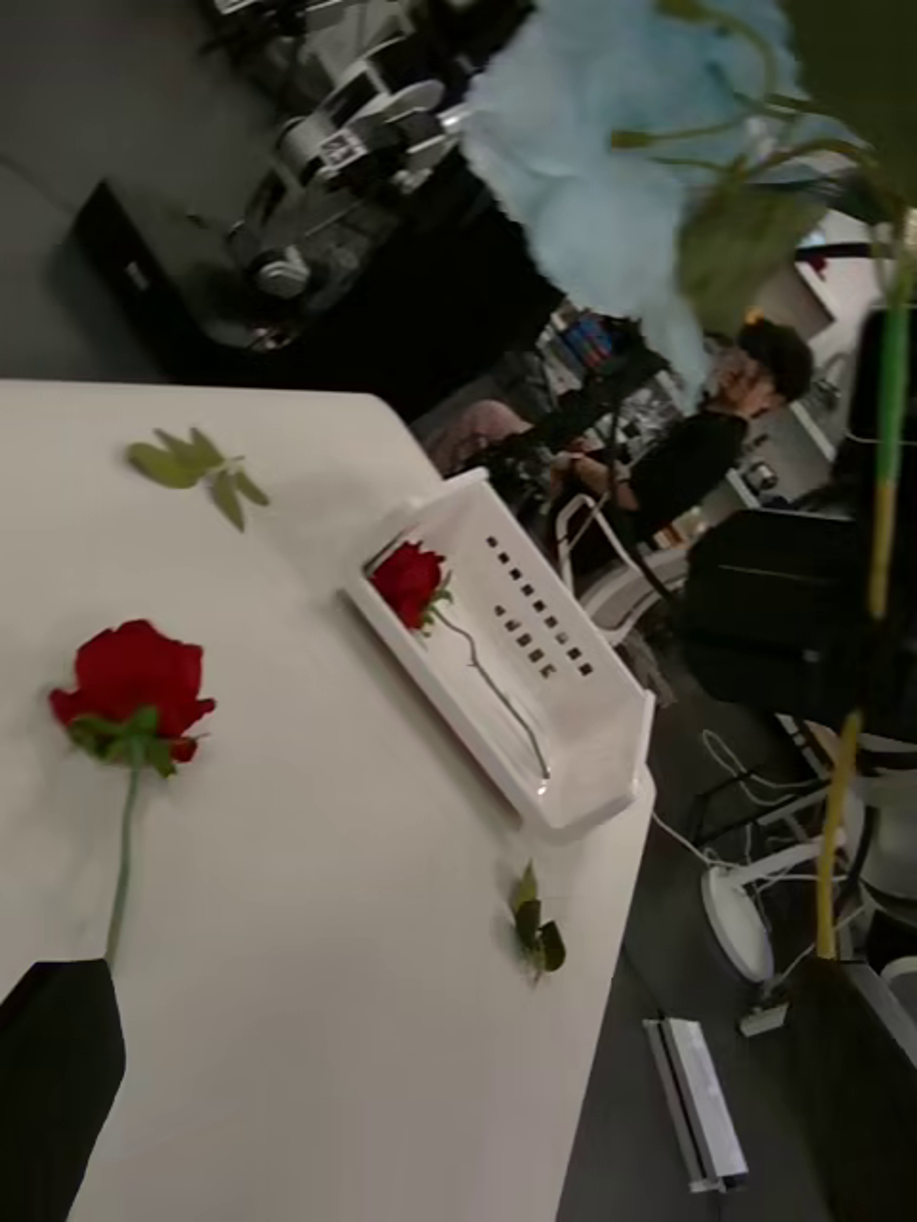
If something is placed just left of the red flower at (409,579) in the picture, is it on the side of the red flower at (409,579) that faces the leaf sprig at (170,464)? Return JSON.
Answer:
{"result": "yes"}
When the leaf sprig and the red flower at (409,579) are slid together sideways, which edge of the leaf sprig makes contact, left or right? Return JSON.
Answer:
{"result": "right"}
